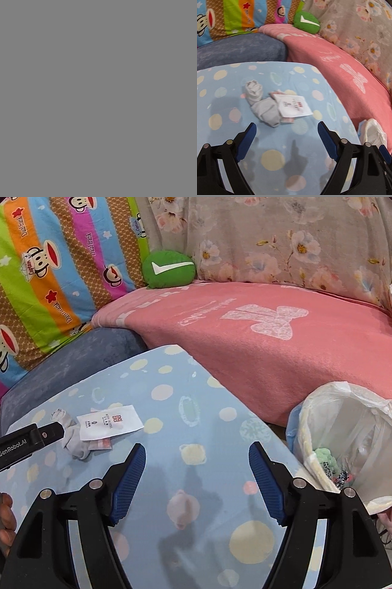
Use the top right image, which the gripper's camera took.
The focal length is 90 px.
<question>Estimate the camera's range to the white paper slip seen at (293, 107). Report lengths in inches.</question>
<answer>9.1 in</answer>
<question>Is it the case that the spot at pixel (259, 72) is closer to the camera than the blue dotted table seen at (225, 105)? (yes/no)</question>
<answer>no</answer>
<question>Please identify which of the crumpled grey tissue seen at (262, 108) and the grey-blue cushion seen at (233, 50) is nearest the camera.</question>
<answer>the crumpled grey tissue</answer>
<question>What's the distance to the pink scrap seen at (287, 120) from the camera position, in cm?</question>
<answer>21.7 cm</answer>
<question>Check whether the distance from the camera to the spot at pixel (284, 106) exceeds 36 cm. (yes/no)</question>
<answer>no</answer>
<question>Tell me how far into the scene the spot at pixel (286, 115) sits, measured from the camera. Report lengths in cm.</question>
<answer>20.2 cm</answer>
